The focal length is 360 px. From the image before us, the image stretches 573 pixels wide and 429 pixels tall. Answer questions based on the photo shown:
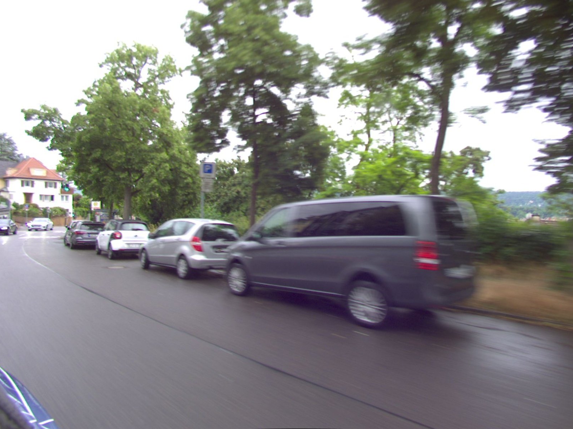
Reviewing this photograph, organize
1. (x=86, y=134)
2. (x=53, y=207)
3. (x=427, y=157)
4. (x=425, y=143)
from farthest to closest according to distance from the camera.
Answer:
1. (x=53, y=207)
2. (x=425, y=143)
3. (x=86, y=134)
4. (x=427, y=157)

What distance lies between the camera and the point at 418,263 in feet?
14.7

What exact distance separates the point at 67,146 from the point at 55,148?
70 centimetres

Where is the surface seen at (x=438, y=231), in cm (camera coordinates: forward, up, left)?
(452, -22, -195)

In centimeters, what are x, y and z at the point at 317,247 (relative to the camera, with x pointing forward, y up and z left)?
(568, -51, -51)

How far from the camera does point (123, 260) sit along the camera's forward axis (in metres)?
13.8

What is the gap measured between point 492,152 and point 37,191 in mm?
86342

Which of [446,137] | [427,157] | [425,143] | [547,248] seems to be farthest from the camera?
[425,143]

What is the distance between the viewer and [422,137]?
26678 millimetres

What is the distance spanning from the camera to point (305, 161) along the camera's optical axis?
32.9 feet

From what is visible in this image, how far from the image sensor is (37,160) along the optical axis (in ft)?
265

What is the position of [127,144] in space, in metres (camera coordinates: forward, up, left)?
(21.27, 3.97, 9.25)

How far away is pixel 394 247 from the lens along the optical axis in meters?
4.77

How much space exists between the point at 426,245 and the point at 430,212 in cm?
42

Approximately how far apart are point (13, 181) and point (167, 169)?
7457 cm

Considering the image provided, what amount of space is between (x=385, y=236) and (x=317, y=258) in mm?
1256

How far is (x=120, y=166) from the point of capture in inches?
876

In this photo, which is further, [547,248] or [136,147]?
[136,147]

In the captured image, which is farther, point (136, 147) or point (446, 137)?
point (136, 147)

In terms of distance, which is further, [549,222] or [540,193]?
[540,193]

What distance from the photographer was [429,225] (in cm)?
446

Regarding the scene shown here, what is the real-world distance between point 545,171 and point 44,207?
90791 millimetres

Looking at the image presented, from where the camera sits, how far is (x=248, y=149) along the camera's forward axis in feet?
41.0
